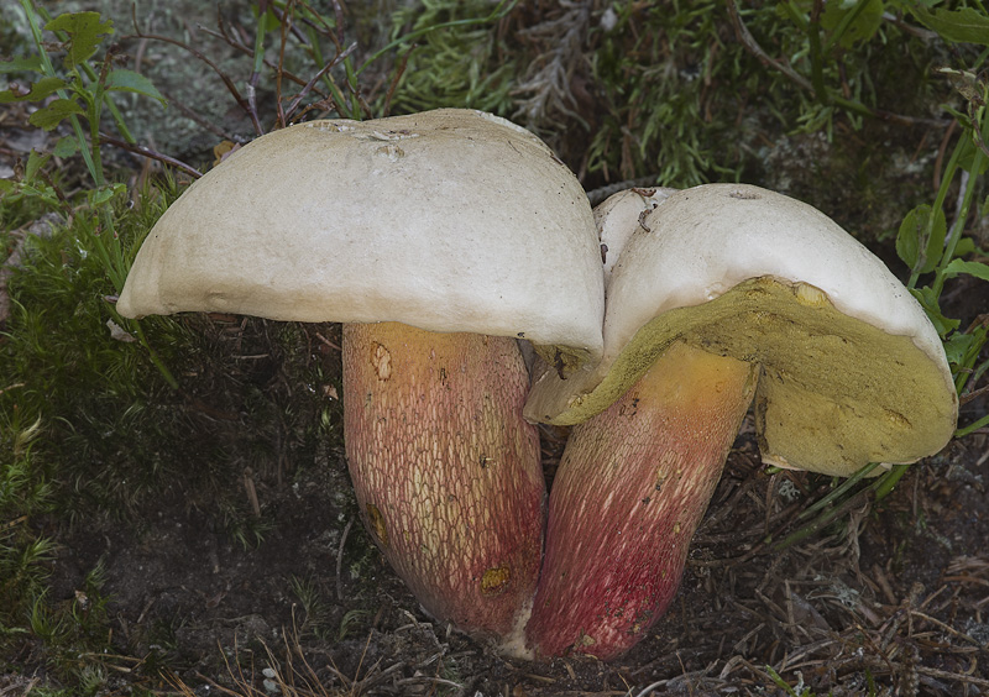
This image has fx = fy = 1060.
### Let me know the length of the thick mushroom stipe at 448,468.
A: 0.032 m B: 0.090 m C: 0.151 m D: 0.054 m
B

### 0.12 m of clearance, enough for the thick mushroom stipe at 448,468?
A: No B: Yes
B

### the red mushroom stem at 634,503 how wide
A: 0.073 m B: 0.042 m
B

### Could you tell me how long the red mushroom stem at 634,503 is in the real world?
A: 0.063 m B: 0.095 m C: 0.142 m
B

### How far is the thick mushroom stipe at 448,468 from me, looking through this camera?
A: 0.566 m B: 0.149 m C: 0.291 m D: 1.101 m
C

